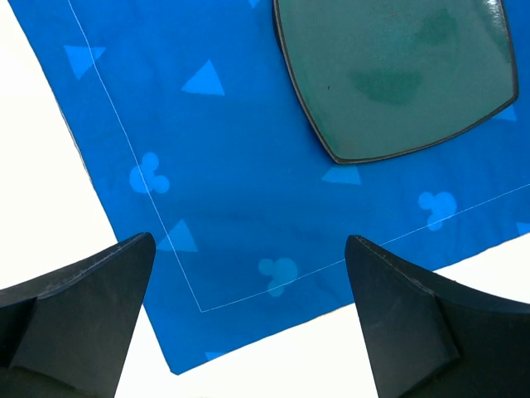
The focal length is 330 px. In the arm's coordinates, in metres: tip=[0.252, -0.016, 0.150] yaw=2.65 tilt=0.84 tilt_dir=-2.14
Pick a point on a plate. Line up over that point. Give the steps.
Plate: pixel (397, 75)
Going straight down, the gripper lands at: (242, 216)
Error right in the picture ≈ 0.129 m
Error up in the picture ≈ 0.120 m
Picture right, in the arm's axes = (cos(yaw), sin(yaw)) = (cos(2.65), sin(2.65)) = (-0.882, 0.472)
Picture up, in the arm's axes = (-sin(yaw), cos(yaw)) = (-0.472, -0.882)
Move = error right * picture right + error up * picture up = 0.129 * (-0.882, 0.472) + 0.120 * (-0.472, -0.882) = (-0.170, -0.045) m
Target = tip + move = (0.252, -0.016) + (-0.170, -0.045) = (0.082, -0.061) m
Distance to move = sqrt((-0.170)^2 + (-0.045)^2) = 0.176 m
Lined up before moving (within 0.02 m)? 0.176 >= 0.02, so no
